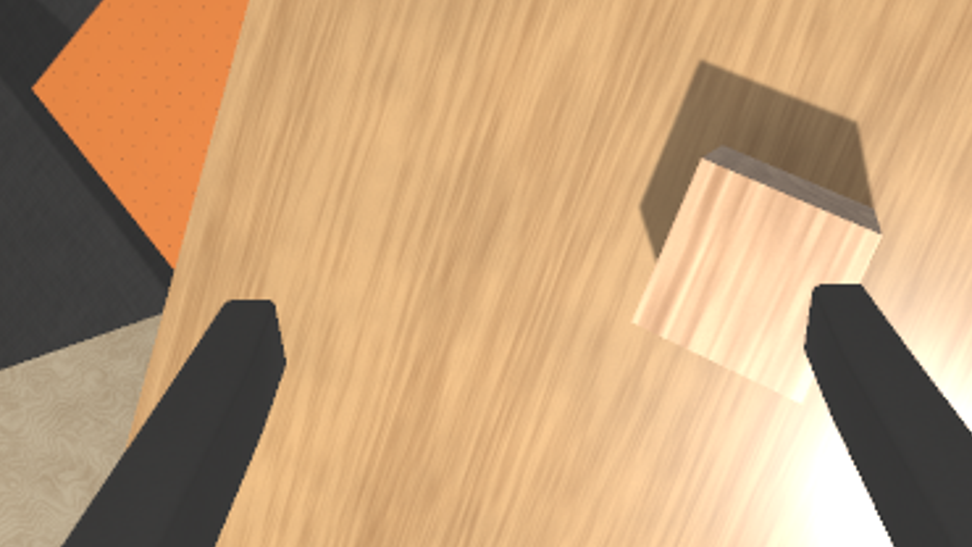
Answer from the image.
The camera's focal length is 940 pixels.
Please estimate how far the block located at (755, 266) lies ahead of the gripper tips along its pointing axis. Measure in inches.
3.9 inches.

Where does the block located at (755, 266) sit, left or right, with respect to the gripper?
Right.

